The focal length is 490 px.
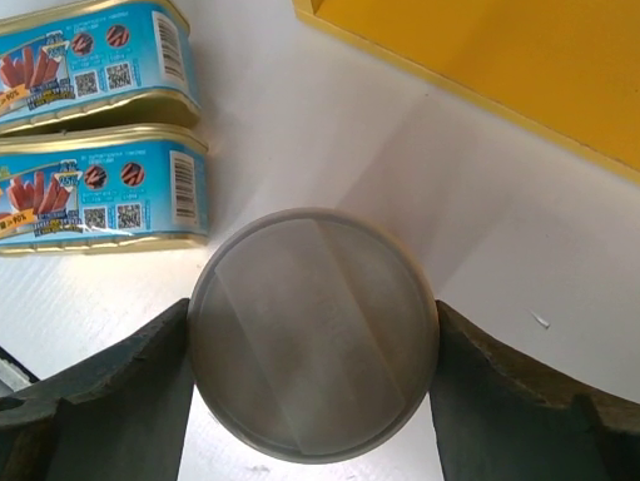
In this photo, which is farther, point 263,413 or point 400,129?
point 400,129

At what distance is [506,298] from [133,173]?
18.2 cm

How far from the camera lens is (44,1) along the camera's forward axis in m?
0.282

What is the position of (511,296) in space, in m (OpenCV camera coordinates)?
(0.093, 0.027, 0.237)

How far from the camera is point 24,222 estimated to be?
0.700 ft

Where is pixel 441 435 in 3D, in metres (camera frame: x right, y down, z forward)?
(0.031, 0.050, 0.124)

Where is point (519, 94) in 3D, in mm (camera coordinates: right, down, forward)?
(97, -71, 238)

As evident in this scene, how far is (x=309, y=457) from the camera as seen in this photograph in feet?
0.390

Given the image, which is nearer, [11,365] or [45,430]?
[45,430]

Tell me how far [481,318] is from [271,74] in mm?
166

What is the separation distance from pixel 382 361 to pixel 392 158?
0.490 feet

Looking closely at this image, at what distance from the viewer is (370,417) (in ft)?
0.391

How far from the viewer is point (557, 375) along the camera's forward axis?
89 millimetres

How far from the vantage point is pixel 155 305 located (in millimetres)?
257

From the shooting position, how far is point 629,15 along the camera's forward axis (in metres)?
0.236

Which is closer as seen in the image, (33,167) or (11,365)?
(33,167)

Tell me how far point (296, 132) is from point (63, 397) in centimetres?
20.2

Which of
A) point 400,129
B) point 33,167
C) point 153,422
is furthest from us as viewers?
point 400,129

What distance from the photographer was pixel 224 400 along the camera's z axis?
12.2 cm

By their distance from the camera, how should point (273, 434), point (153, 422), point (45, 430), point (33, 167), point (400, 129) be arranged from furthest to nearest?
1. point (400, 129)
2. point (33, 167)
3. point (273, 434)
4. point (153, 422)
5. point (45, 430)

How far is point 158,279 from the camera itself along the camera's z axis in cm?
25.8

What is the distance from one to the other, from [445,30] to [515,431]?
0.709 feet

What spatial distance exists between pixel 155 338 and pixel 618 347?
21.8 cm
